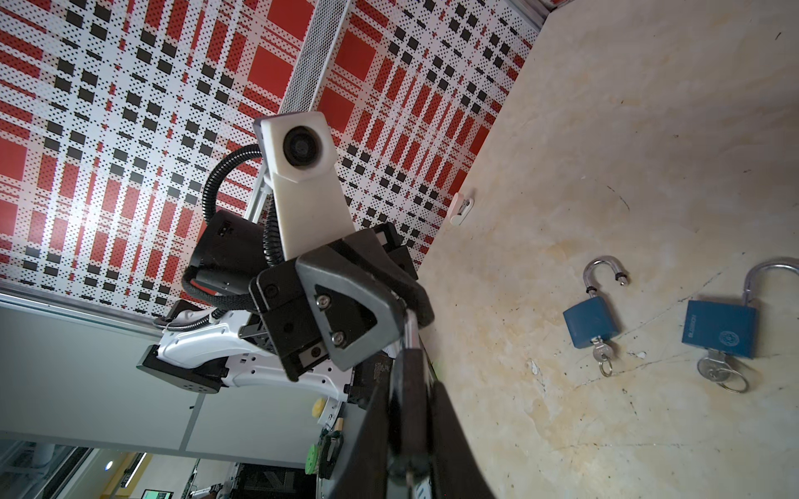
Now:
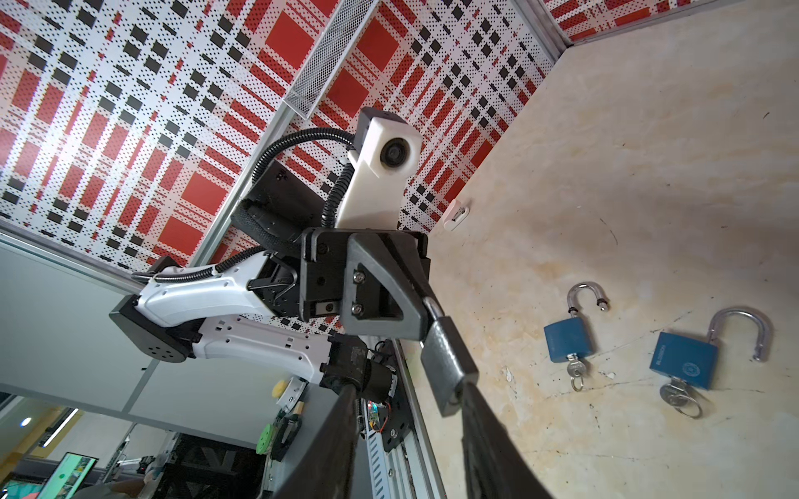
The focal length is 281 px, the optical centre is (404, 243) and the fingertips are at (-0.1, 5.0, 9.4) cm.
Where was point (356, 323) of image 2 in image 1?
[342, 354]
